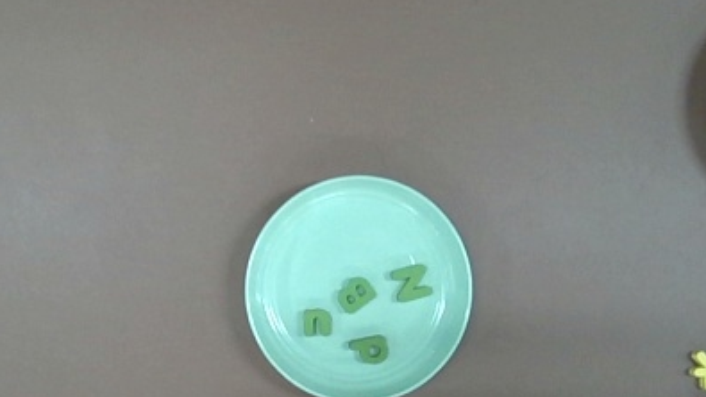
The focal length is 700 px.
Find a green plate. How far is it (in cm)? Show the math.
Position in the image: (329, 238)
Edge pixels: (245, 290), (472, 290)
Apparent size = 472 - 245 = 227 px
True size ≈ 20.0 cm
Distance = focal length · true size / apparent size = 700 · 20.0 / 227 = 61.7 cm
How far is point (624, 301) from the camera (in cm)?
64.3
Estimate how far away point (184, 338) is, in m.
0.627
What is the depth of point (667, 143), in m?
0.641
